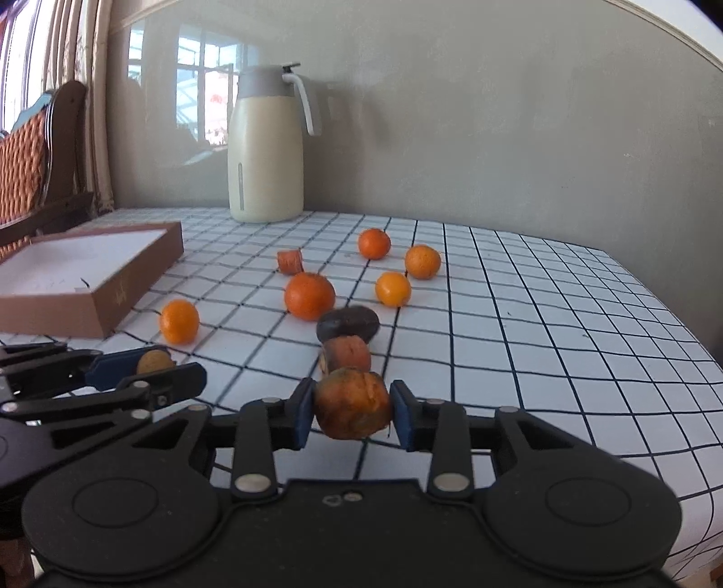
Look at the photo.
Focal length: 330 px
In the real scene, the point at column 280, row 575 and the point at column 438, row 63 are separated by 670 millimetres, point to point.
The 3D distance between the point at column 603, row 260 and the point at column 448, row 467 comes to 601 millimetres.
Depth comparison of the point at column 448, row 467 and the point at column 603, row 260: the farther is the point at column 603, row 260.
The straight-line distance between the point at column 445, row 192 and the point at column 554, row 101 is 290 millimetres.
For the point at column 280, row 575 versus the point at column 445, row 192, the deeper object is the point at column 445, row 192.
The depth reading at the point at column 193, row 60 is 551 millimetres.
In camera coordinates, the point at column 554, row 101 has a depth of 453 millimetres.
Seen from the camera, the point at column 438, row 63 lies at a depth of 478 millimetres.
